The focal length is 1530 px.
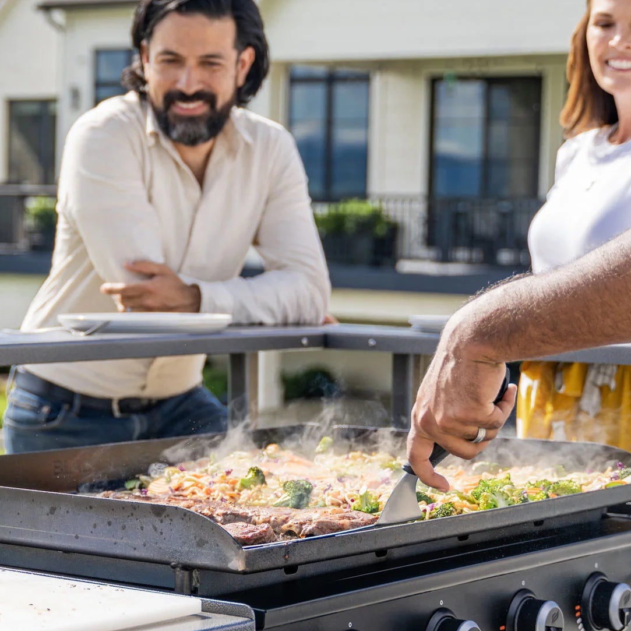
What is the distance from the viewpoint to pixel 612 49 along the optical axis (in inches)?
156

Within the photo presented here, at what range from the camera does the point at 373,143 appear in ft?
68.1

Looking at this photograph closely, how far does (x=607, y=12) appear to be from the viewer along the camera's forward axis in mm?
3990

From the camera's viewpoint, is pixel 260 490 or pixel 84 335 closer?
pixel 260 490

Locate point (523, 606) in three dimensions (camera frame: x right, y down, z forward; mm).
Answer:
(325, 455, 2405)

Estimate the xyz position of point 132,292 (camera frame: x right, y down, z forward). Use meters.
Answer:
(-0.44, -0.05, 3.64)

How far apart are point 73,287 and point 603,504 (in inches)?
69.6

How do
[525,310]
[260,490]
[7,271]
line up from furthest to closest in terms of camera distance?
[7,271] → [260,490] → [525,310]

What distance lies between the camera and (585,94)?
4.18 m

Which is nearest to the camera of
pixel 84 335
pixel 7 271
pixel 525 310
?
pixel 525 310

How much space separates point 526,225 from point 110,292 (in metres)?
15.3

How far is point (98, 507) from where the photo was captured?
84.1 inches

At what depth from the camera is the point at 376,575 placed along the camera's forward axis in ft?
7.35

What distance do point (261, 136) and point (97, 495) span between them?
193 centimetres

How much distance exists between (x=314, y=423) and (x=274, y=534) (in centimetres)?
118

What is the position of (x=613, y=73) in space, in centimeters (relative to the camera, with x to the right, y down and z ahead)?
(77, -63, 397)

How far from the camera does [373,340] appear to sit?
11.7 ft

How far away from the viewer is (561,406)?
3.72m

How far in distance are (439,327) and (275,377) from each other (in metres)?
16.0

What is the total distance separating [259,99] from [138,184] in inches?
664

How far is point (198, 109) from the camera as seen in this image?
390 cm

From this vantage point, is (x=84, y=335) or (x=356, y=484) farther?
(x=84, y=335)

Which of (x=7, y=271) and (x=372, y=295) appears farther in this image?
(x=7, y=271)
